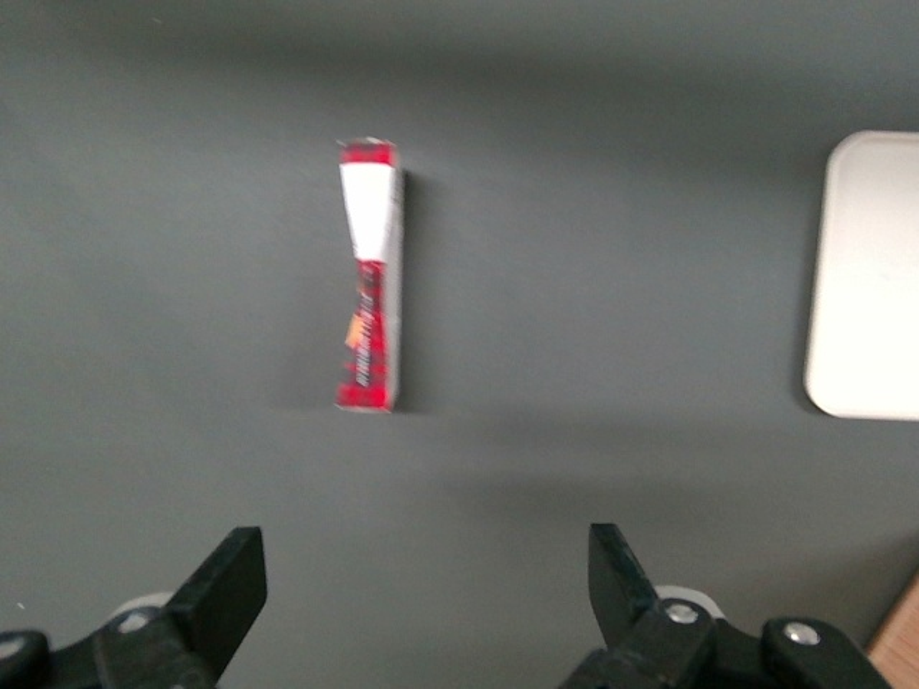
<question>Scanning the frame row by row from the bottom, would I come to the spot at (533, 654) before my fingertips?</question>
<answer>yes</answer>
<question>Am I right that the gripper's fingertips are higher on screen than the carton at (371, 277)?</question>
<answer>no</answer>
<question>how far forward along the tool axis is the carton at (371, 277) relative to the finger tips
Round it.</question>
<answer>0.28 metres</answer>
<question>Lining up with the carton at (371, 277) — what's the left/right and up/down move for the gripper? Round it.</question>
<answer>0.06 metres left; 0.06 metres up</answer>
